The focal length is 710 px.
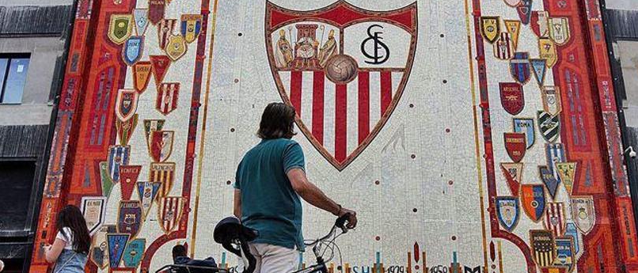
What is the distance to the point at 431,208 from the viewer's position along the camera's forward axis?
14.4 m

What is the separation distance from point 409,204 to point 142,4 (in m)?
7.75

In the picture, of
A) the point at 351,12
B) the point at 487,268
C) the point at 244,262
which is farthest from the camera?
the point at 351,12

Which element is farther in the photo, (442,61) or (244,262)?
(442,61)

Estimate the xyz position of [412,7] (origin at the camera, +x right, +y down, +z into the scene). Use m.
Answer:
(2.16, -2.99, 16.35)

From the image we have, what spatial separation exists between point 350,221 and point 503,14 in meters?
11.9

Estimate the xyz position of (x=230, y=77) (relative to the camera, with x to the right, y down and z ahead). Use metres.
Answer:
(-1.91, -1.28, 15.73)

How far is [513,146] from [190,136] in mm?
6869

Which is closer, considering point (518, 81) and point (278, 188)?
point (278, 188)

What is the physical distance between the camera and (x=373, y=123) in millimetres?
15179

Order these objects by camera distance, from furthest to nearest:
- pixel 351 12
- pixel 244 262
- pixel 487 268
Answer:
pixel 351 12
pixel 487 268
pixel 244 262

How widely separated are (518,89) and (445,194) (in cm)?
301

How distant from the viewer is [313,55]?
16.0 metres

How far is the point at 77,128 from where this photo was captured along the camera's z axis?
1557 centimetres

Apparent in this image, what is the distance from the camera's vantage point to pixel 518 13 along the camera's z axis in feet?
53.4

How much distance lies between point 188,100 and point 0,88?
15.5 ft

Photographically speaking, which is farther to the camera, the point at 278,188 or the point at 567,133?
the point at 567,133

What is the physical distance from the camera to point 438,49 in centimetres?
1586

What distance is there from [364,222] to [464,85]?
3831 mm

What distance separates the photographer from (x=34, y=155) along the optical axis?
52.3 feet

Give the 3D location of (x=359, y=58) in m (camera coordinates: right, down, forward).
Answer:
(0.92, -1.74, 15.87)

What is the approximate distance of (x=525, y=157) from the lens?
14.8m

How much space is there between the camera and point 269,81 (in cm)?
1570
